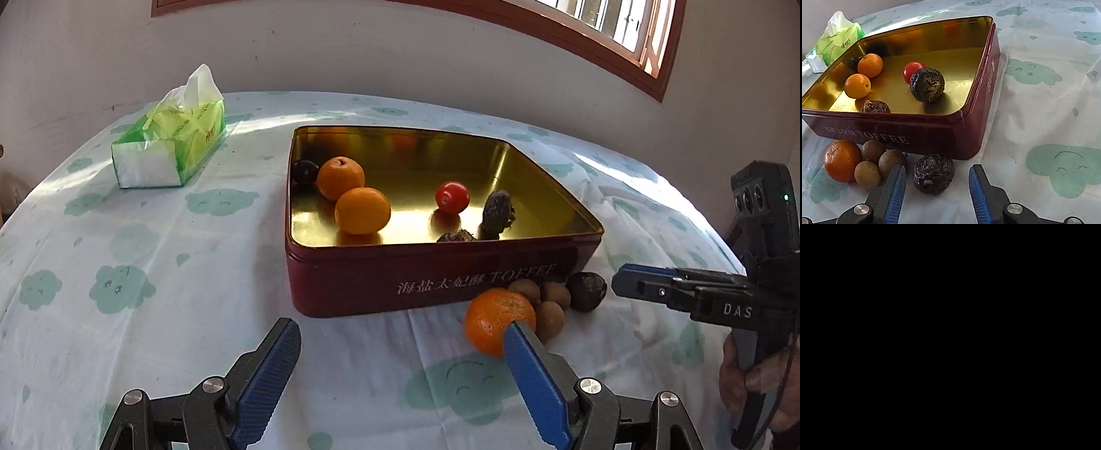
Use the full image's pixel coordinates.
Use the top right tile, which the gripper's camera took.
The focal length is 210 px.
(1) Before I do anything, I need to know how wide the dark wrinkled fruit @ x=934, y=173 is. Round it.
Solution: About 3 centimetres
